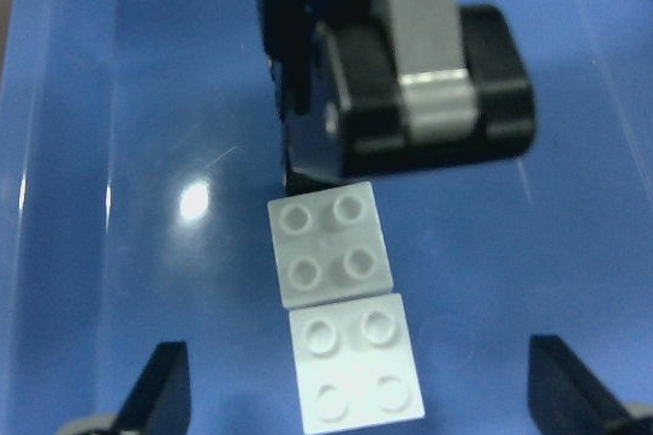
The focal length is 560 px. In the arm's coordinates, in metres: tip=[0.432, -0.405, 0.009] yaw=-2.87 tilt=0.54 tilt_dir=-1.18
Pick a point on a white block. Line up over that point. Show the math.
White block: at (355, 367)
Spot straight below the gripper: (355, 351)
Error right in the picture ≈ 0.000 m
Error up in the picture ≈ -0.005 m
Picture right, in the arm's axes = (cos(yaw), sin(yaw)) = (cos(-2.87), sin(-2.87)) = (-0.963, -0.268)
Picture up, in the arm's axes = (-sin(yaw), cos(yaw)) = (0.268, -0.963)
Move = error right × picture right + error up × picture up = 0.000 × (-0.963, -0.268) + (-0.005) × (0.268, -0.963) = (-0.001, 0.005) m
Target = tip + move = (0.432, -0.405) + (-0.001, 0.005) = (0.431, -0.400) m
Distance to move = √((-0.001)² + 0.005²) = 0.005 m
Lined up before the move (within 0.02 m)? 0.005 < 0.02, so yes
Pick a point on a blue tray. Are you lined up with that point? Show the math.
Blue tray: at (136, 107)
Spot straight below the gripper: (355, 351)
Error right in the picture ≈ -0.077 m
Error up in the picture ≈ 0.088 m
Picture right, in the arm's axes = (cos(yaw), sin(yaw)) = (cos(-2.87), sin(-2.87)) = (-0.963, -0.268)
Picture up, in the arm's axes = (-sin(yaw), cos(yaw)) = (0.268, -0.963)
Move = error right × picture right + error up × picture up = -0.077 × (-0.963, -0.268) + 0.088 × (0.268, -0.963) = (0.098, -0.064) m
Target = tip + move = (0.432, -0.405) + (0.098, -0.064) = (0.530, -0.469) m
Distance to move = √(0.098² + (-0.064)²) = 0.117 m
Lined up (within 0.02 m)? 0.117 ≥ 0.02, so no
